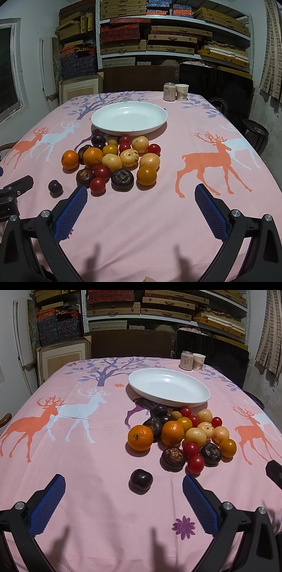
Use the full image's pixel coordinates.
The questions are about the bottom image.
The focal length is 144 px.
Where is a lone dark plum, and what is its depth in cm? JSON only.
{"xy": [141, 479], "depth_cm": 18.9}
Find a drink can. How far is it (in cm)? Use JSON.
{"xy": [186, 361], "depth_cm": 56.5}
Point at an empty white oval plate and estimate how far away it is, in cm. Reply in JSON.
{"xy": [169, 387], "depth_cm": 42.9}
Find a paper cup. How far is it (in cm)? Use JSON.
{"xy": [198, 362], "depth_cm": 56.7}
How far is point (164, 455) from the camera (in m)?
0.226
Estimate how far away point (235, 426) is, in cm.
30.0
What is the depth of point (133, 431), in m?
0.240
